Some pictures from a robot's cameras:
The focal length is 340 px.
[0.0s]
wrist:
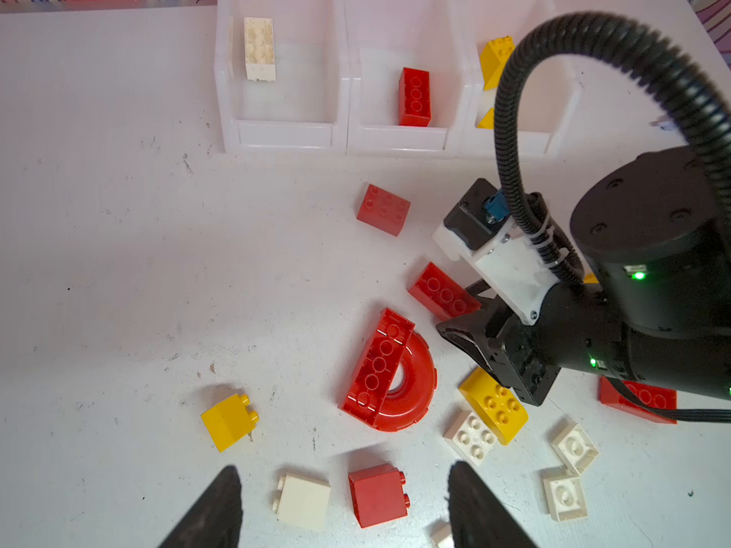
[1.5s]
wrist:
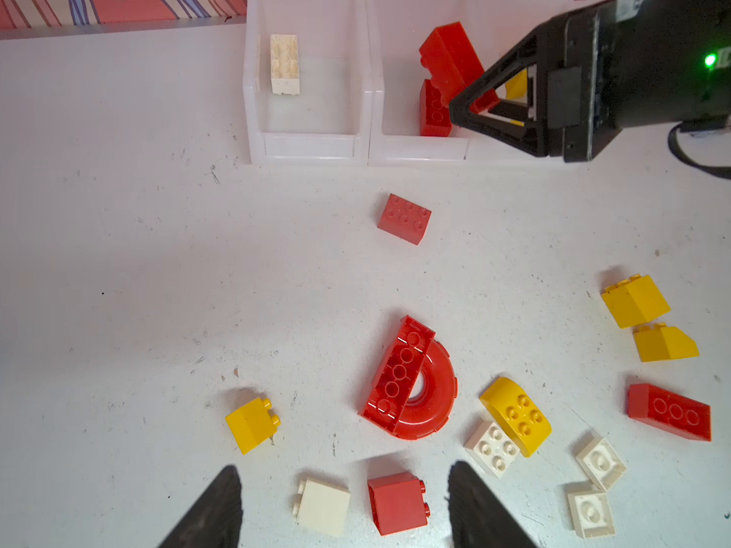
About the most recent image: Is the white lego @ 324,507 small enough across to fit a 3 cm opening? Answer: No.
